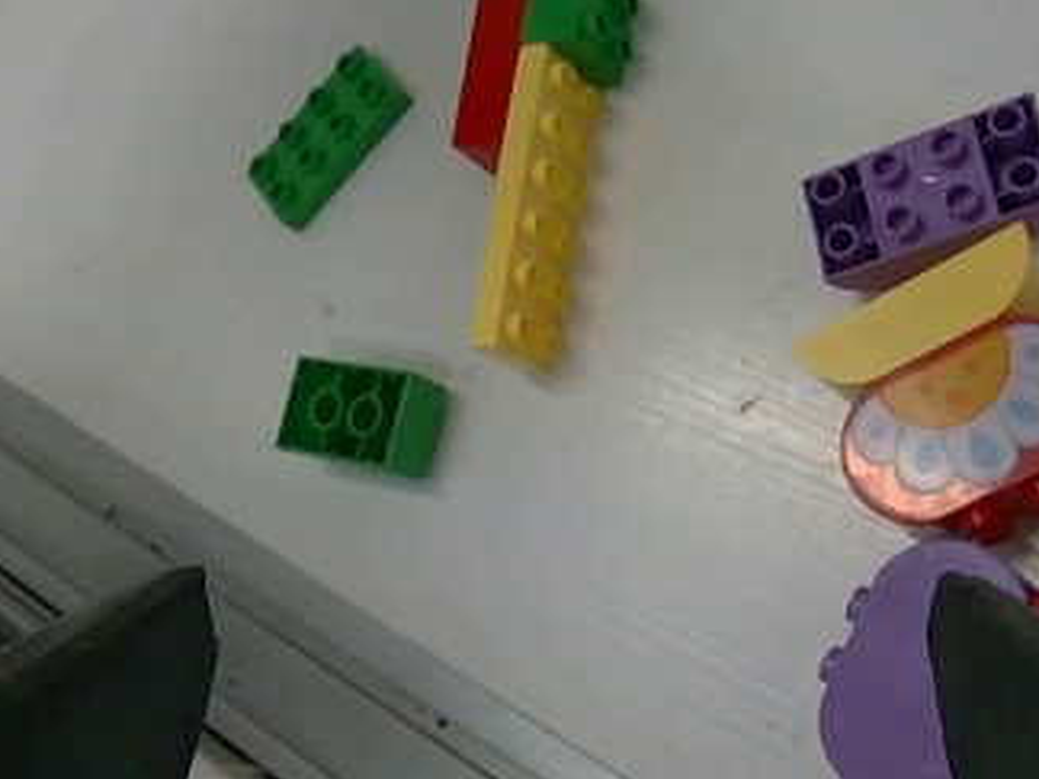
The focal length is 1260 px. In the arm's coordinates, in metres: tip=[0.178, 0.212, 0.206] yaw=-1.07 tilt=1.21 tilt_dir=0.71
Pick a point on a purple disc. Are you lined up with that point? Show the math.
Purple disc: at (902, 684)
Where the gripper would land if lowered vertically: (970, 710)
Gap right in the picture ≈ -0.007 m
Gap up in the picture ≈ 0.004 m
Picture right, in the arm's axes = (cos(yaw), sin(yaw)) = (cos(-1.07), sin(-1.07)) = (0.480, -0.877)
Picture up, in the arm's axes = (-sin(yaw), cos(yaw)) = (0.877, 0.480)
Move = gap right * picture right + gap up * picture up = -0.007 * (0.480, -0.877) + 0.004 * (0.877, 0.480) = (0.000, 0.008) m
Goal = tip + move = (0.178, 0.212) + (0.000, 0.008) = (0.178, 0.220) m
Length of the move = sqrt(0.000^2 + 0.008^2) = 0.008 m
Lined up (within 0.02 m)? 0.008 < 0.02, so yes
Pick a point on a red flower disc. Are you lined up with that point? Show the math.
Red flower disc: at (979, 421)
Where the gripper would land if lowered vertically: (970, 710)
Gap right in the picture ≈ 0.015 m
Gap up in the picture ≈ 0.063 m
Picture right, in the arm's axes = (cos(yaw), sin(yaw)) = (cos(-1.07), sin(-1.07)) = (0.480, -0.877)
Picture up, in the arm's axes = (-sin(yaw), cos(yaw)) = (0.877, 0.480)
Move = gap right * picture right + gap up * picture up = 0.015 * (0.480, -0.877) + 0.063 * (0.877, 0.480) = (0.062, 0.017) m
Goal = tip + move = (0.178, 0.212) + (0.062, 0.017) = (0.240, 0.229) m
Length of the move = sqrt(0.062^2 + 0.017^2) = 0.064 m
Lined up (within 0.02 m)? 0.064 >= 0.02, so no
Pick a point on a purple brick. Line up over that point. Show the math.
Purple brick: at (934, 190)
Where the gripper would land if lowered vertically: (970, 710)
Gap right in the picture ≈ 0.006 m, after correcting for the viewing angle (in raw pixels, the point is left of the landing spot)
Gap up in the picture ≈ 0.129 m
Picture right, in the arm's axes = (cos(yaw), sin(yaw)) = (cos(-1.07), sin(-1.07)) = (0.480, -0.877)
Picture up, in the arm's axes = (-sin(yaw), cos(yaw)) = (0.877, 0.480)
Move = gap right * picture right + gap up * picture up = 0.006 * (0.480, -0.877) + 0.129 * (0.877, 0.480) = (0.116, 0.057) m
Goal = tip + move = (0.178, 0.212) + (0.116, 0.057) = (0.294, 0.269) m
Length of the move = sqrt(0.116^2 + 0.057^2) = 0.129 m
Already lined up (within 0.02 m)? 0.129 >= 0.02, so no
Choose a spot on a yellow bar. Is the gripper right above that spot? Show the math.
Yellow bar: at (533, 209)
Where the gripper would land if lowered vertically: (970, 710)
Gap right in the picture ≈ -0.111 m
Gap up in the picture ≈ 0.147 m
Picture right, in the arm's axes = (cos(yaw), sin(yaw)) = (cos(-1.07), sin(-1.07)) = (0.480, -0.877)
Picture up, in the arm's axes = (-sin(yaw), cos(yaw)) = (0.877, 0.480)
Move = gap right * picture right + gap up * picture up = -0.111 * (0.480, -0.877) + 0.147 * (0.877, 0.480) = (0.076, 0.168) m
Goal = tip + move = (0.178, 0.212) + (0.076, 0.168) = (0.254, 0.380) m
Length of the move = sqrt(0.076^2 + 0.168^2) = 0.184 m
Lined up (within 0.02 m)? 0.184 >= 0.02, so no
